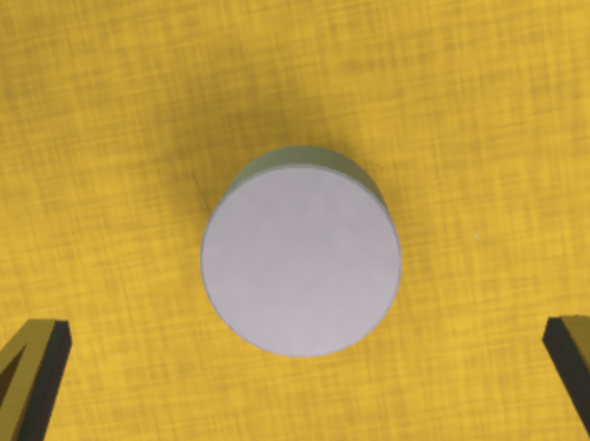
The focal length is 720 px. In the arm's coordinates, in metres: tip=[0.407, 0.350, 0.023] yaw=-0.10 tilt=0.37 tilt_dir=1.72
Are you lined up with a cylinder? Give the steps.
Cylinder: at (300, 253)
Spot straight below the gripper: (309, 286)
Gap right in the image ≈ -0.002 m
Gap up in the image ≈ 0.008 m
Image right, in the arm's axes = (cos(yaw), sin(yaw)) = (cos(-0.10), sin(-0.10)) = (0.995, -0.100)
Image up, in the arm's axes = (-sin(yaw), cos(yaw)) = (0.100, 0.995)
Move = gap right * image right + gap up * image up = -0.002 * (0.995, -0.100) + 0.008 * (0.100, 0.995) = (-0.001, 0.008) m
New position = tip + move = (0.407, 0.350) + (-0.001, 0.008) = (0.406, 0.358) m
Length of the move = sqrt((-0.001)^2 + 0.008^2) = 0.008 m
Lined up (within 0.02 m)? 0.008 < 0.02, so yes
